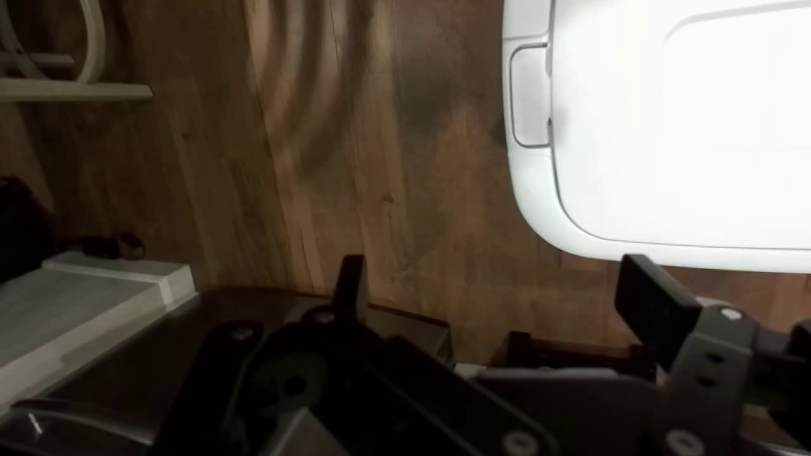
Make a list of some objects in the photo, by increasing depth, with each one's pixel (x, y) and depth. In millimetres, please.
white plastic storage bin: [673, 132]; 372 mm
white wooden chair: [35, 86]; 1064 mm

